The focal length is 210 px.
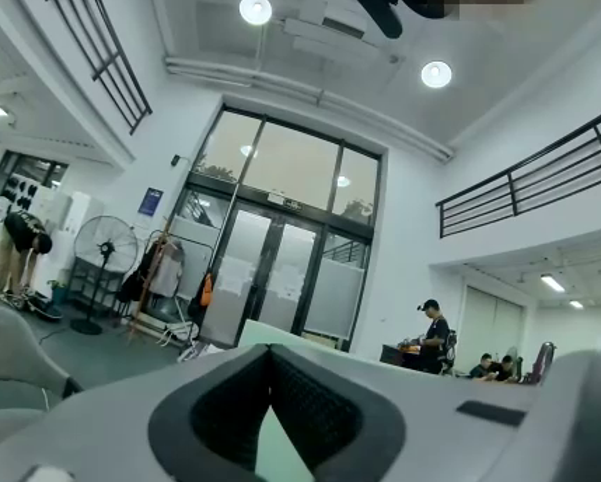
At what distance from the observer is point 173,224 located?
9.356 feet

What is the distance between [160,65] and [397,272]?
5409 mm

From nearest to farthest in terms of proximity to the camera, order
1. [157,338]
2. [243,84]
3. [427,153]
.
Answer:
[157,338] < [243,84] < [427,153]

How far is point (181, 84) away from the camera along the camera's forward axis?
3048 mm

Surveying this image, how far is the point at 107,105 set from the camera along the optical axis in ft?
5.732

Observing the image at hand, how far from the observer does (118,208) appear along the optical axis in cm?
241.9

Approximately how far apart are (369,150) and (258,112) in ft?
7.453

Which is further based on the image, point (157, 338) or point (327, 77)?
point (327, 77)

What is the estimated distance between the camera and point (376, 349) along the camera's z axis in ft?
9.827

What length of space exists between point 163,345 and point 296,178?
10.581 feet

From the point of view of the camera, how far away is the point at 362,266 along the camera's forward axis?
354.5 cm

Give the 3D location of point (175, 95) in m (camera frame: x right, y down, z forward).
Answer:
(-2.169, -2.695, 2.981)

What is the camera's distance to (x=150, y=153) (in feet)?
8.835

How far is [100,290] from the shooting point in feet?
6.407

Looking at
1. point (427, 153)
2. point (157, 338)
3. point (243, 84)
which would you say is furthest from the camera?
point (427, 153)

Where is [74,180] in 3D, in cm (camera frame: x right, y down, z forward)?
(-369.8, -106.3, 225.9)

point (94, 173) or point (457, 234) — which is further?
point (457, 234)

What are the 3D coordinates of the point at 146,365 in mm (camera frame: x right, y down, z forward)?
(-1448, 1228, 1532)

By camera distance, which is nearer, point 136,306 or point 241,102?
point 136,306

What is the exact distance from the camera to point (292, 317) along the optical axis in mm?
3084

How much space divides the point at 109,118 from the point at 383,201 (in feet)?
14.296

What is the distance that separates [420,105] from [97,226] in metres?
5.759

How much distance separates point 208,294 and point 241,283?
612 mm
